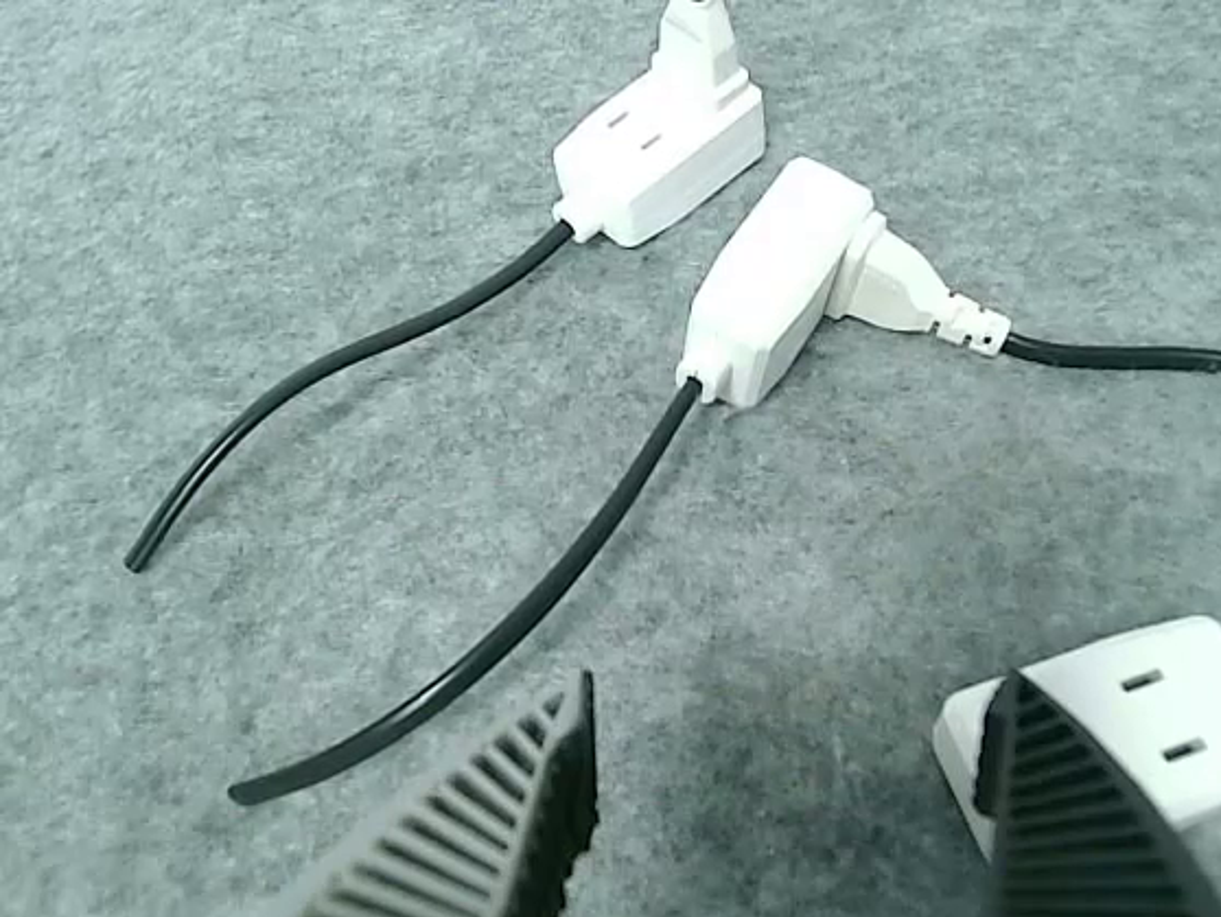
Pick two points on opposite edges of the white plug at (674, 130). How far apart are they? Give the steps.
True size ≈ 5.6 cm
Edges: (590, 239), (736, 51)
Apparent size = √((736 - 590)² + (239 - 51)²) = 238 px
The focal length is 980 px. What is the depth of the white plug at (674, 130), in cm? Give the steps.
Distance from the camera = focal length · true size / apparent size = 980 · 5.6 / 238 = 23.1 cm
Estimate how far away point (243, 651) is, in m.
0.20
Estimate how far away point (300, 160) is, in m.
0.28
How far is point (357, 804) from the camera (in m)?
0.18
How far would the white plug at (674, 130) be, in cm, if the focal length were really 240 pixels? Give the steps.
Distance from the camera = focal length · true size / apparent size = 240 · 5.6 / 238 = 5.6 cm
